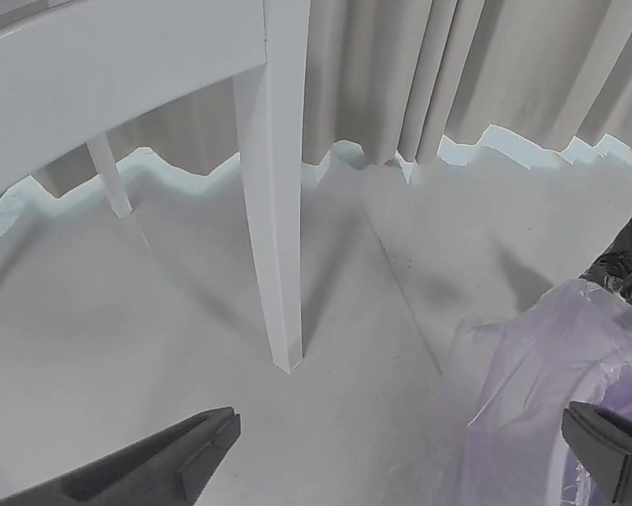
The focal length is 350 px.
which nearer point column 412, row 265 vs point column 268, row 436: point column 268, row 436
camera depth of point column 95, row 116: 9.7 centimeters
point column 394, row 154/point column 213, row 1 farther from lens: point column 394, row 154
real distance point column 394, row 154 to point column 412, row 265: 23.1 centimeters
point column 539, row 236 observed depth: 57.0 centimeters
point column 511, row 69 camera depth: 56.4 centimeters
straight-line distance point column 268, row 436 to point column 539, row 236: 56.1 centimeters
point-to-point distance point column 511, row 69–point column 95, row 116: 71.7 centimeters
